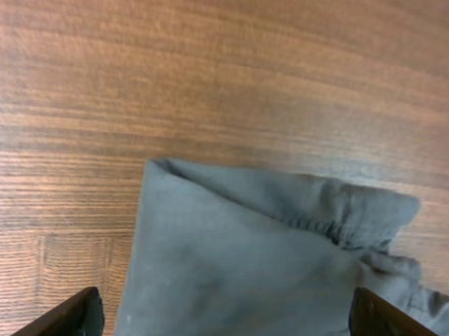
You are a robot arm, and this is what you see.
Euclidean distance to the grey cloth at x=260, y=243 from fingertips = 13.6cm
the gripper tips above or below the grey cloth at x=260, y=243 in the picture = below
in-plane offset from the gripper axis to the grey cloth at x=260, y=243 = right by 2.2cm and down by 6.4cm
